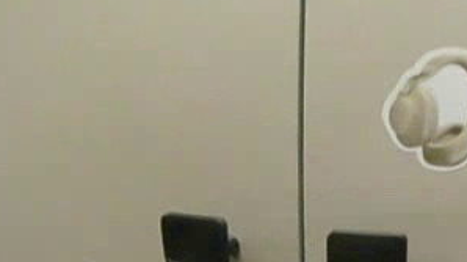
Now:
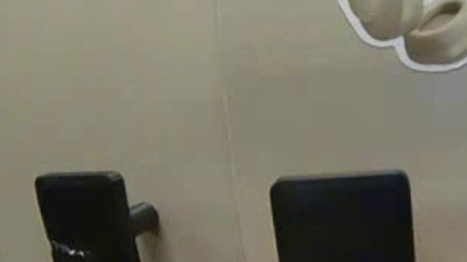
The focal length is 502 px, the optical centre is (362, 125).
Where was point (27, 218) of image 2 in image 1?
[141, 239]
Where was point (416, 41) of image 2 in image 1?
[430, 150]
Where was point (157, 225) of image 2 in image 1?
[238, 251]
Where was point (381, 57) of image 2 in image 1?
[407, 157]
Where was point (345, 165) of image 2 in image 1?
[371, 226]
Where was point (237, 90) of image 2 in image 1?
[305, 164]
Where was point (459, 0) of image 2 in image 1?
[461, 125]
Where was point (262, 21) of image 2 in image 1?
[327, 117]
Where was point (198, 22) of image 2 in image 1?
[280, 112]
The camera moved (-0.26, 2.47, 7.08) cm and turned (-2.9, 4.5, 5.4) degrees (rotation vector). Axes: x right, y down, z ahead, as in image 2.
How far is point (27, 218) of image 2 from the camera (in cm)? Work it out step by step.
In image 1: (141, 239)
Lens distortion: too large to triangulate
Depth by eye ~ 16.7 cm
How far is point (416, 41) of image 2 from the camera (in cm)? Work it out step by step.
In image 1: (430, 150)
Lens distortion: too large to triangulate
Depth by eye ~ 14.9 cm
